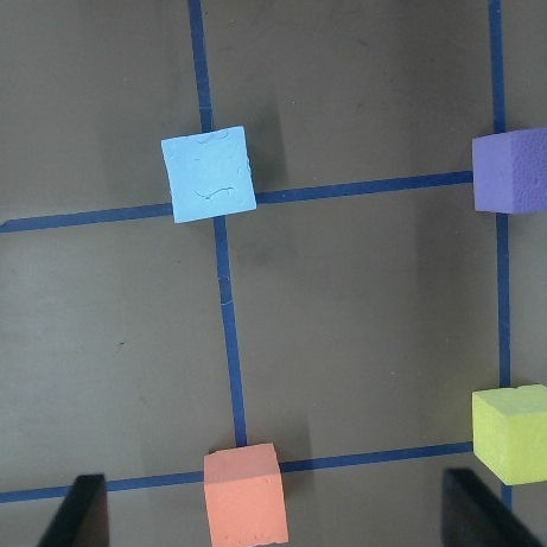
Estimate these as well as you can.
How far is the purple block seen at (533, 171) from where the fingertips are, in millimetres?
roughly 341 millimetres
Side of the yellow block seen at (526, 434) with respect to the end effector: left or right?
right
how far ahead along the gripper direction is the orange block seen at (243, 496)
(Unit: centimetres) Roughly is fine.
Around 26 centimetres forward.
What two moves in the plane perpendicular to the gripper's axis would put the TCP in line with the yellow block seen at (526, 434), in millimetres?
It's 219 millimetres right and 89 millimetres down in the gripper's frame.
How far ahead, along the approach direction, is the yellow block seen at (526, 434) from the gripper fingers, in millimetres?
That'd be 264 millimetres.
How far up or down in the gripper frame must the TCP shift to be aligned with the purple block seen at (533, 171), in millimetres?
For the arm to point straight at the purple block seen at (533, 171), its up/down shift in the gripper frame is 112 millimetres up.
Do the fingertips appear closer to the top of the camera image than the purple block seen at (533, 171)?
No.
